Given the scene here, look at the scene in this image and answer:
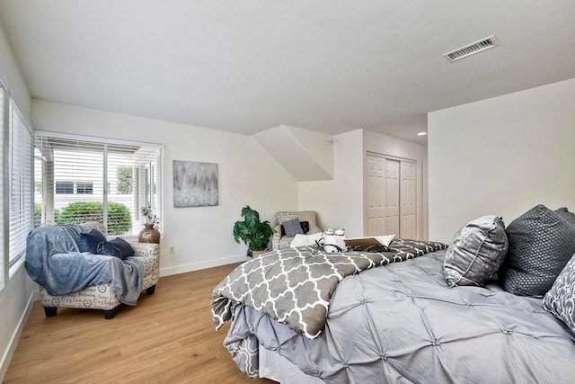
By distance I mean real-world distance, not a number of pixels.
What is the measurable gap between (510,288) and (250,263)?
4.61 ft

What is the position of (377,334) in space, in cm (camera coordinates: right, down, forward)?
(39, 62, 117)

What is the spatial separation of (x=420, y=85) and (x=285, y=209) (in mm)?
3379

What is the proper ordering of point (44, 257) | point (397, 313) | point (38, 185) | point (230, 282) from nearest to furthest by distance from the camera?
point (397, 313) → point (230, 282) → point (44, 257) → point (38, 185)

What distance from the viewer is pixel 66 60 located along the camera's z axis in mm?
2303

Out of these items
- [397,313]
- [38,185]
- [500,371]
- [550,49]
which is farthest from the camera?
[38,185]

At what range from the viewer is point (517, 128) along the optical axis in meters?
3.05

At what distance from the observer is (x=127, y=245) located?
124 inches

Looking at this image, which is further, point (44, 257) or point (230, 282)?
point (44, 257)

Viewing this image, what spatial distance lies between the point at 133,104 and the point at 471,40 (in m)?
3.59

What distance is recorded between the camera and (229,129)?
15.0 feet

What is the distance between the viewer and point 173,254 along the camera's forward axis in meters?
4.17

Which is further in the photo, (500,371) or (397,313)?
(397,313)

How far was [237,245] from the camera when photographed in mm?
4914

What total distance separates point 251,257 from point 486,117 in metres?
3.91

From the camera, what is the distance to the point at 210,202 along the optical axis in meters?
4.54

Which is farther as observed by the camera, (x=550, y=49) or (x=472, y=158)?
(x=472, y=158)

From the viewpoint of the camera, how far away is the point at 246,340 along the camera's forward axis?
174 cm

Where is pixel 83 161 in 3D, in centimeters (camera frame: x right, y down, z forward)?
(-266, -40, 351)

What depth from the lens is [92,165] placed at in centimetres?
357

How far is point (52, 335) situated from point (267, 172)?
12.3ft

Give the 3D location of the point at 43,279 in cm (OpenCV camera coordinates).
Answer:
(-233, 83, 257)

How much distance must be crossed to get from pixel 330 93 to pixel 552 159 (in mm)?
2439
